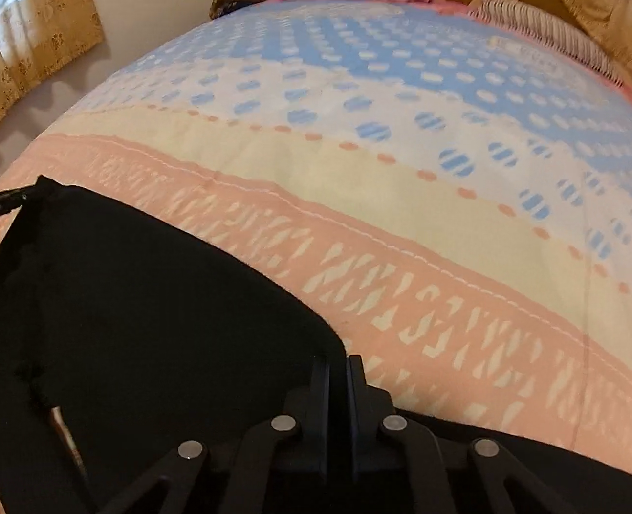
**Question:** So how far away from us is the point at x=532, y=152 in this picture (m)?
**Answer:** approx. 0.219m

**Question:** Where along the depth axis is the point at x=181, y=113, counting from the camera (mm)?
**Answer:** approx. 307mm

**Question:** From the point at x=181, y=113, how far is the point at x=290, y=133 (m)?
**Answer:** approx. 0.165m

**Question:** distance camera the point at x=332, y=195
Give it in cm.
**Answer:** approx. 19.6cm

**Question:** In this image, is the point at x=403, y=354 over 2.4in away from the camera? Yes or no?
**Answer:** yes

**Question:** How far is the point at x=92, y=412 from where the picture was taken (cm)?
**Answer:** approx. 11.8cm

